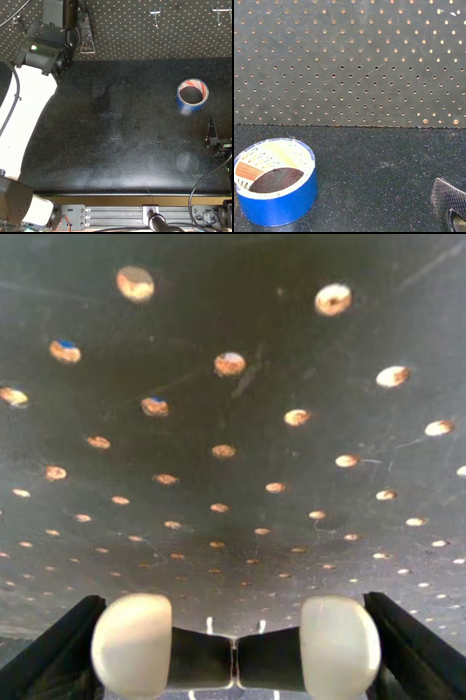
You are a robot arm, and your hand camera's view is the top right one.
**Question:** In the wrist view, how should the gripper be shifted to sit in line with the tape roll seen at column 274, row 184, in m? Use signs: + is right and down.
**Answer:** [-0.079, 0.128]

**Question:** how far ahead of the gripper tips is the tape roll seen at column 274, row 184 along its axis
In m, please.
**Answer:** 0.121

